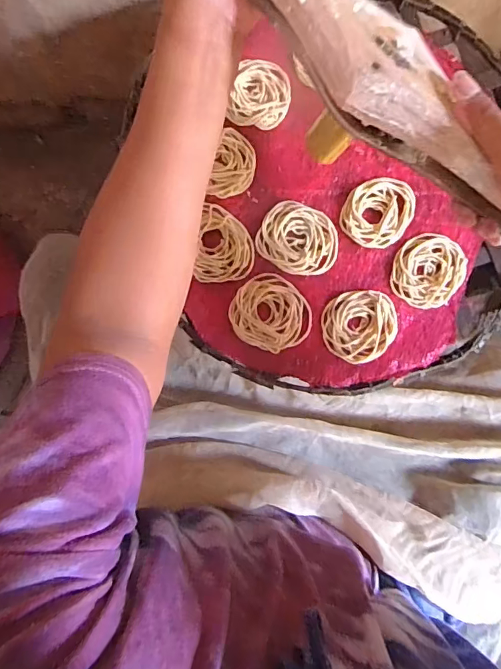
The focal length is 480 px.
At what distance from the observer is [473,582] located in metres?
0.51

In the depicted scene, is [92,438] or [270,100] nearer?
[92,438]

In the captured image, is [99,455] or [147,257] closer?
[99,455]

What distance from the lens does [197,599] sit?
270 millimetres

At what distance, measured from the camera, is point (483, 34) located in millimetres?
600

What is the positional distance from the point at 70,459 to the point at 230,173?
0.32 metres

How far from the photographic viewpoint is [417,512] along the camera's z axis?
49.8cm

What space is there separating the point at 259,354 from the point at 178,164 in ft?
0.63

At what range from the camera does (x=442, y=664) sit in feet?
1.01

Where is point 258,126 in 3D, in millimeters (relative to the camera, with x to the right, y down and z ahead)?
(7, -203, 471)

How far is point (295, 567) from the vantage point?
35.6cm

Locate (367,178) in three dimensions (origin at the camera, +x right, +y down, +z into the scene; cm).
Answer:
(11.5, -15.4, 47.6)

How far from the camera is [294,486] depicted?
47.2cm

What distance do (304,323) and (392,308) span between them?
0.282 ft

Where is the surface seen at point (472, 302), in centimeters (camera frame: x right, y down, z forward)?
(21.9, -3.2, 47.8)

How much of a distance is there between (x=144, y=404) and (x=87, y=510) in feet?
0.32

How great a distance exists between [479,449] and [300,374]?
0.21 metres

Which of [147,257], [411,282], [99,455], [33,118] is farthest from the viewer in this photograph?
[33,118]

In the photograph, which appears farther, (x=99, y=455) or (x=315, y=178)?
(x=315, y=178)

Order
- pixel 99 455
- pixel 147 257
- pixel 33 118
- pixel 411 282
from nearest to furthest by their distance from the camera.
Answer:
pixel 99 455 → pixel 147 257 → pixel 411 282 → pixel 33 118

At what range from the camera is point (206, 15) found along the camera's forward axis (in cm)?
32.6

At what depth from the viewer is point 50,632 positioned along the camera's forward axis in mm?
193

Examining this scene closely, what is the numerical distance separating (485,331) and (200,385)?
1.021 feet
